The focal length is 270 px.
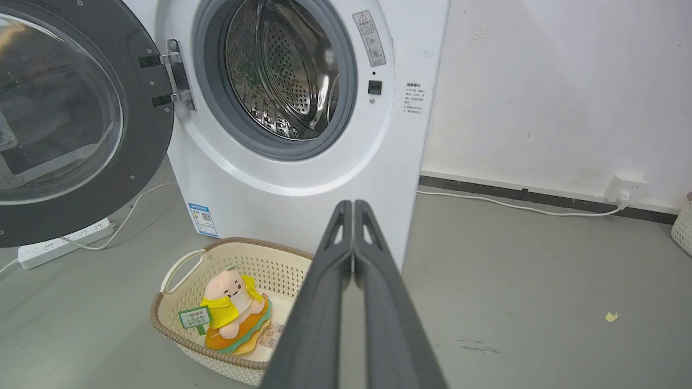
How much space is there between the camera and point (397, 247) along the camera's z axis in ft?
1.96

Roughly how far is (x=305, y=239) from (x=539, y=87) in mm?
826

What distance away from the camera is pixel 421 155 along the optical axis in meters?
0.47

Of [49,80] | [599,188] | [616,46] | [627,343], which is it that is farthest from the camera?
[599,188]

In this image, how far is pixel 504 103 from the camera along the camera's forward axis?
2.833ft

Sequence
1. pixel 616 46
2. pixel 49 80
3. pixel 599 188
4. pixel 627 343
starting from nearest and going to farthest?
pixel 49 80
pixel 627 343
pixel 616 46
pixel 599 188

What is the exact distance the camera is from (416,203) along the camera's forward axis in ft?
3.33

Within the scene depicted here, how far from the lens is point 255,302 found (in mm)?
546

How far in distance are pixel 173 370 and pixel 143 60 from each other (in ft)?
1.95

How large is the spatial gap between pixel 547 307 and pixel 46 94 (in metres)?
1.06

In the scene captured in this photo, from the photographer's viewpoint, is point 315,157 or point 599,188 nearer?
point 315,157

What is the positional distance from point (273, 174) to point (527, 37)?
2.647 feet

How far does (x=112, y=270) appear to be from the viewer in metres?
0.73

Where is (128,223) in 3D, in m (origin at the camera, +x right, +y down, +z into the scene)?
(-0.735, 0.098, 0.904)

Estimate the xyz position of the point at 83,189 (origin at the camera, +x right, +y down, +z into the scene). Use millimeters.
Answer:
(-474, -8, 476)

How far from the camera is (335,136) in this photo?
52.6 centimetres

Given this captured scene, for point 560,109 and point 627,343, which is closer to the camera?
point 627,343

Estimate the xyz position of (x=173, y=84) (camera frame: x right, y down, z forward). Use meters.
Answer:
(-0.353, -0.225, 0.547)

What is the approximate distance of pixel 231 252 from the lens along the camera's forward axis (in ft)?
2.03

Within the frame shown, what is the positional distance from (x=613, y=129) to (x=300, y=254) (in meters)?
1.00

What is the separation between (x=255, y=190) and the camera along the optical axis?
0.64m

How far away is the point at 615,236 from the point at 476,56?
73.3cm
